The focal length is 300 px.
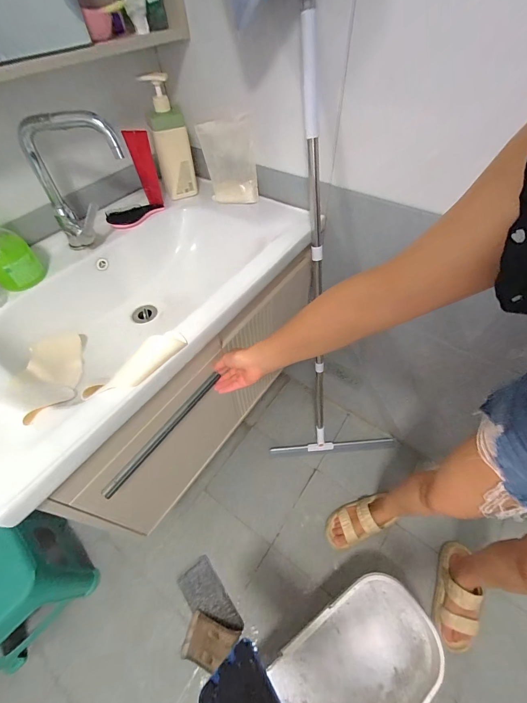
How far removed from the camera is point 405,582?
2.963ft

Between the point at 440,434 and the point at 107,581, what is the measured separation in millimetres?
1135

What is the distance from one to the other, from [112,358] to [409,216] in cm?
70.5

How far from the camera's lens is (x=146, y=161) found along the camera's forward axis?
0.709 m

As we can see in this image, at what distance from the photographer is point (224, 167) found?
0.736 meters

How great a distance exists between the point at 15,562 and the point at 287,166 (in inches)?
45.99

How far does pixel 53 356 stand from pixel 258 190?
58.2 cm

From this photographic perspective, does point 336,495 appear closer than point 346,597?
No

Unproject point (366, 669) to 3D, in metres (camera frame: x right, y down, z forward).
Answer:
(0.235, 0.728, 0.698)

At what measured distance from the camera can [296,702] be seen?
67.4 cm

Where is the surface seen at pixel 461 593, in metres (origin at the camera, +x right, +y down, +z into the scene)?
(0.532, 0.650, 0.818)

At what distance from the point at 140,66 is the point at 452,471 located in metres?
0.966

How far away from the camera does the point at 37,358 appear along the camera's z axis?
1.777 feet

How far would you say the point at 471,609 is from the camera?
802 mm

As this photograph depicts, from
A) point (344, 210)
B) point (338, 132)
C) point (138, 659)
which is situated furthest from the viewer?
point (138, 659)

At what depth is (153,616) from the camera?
0.874m

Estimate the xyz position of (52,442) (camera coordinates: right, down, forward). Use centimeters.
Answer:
(-28.2, 12.2, 40.8)

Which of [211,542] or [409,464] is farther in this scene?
[409,464]

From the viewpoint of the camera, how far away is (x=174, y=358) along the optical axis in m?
0.483

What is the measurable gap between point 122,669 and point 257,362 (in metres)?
0.943

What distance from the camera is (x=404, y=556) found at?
0.937 m

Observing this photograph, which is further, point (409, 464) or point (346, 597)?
point (409, 464)

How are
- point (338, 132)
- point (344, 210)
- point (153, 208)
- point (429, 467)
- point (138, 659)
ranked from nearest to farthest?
point (338, 132)
point (344, 210)
point (153, 208)
point (138, 659)
point (429, 467)
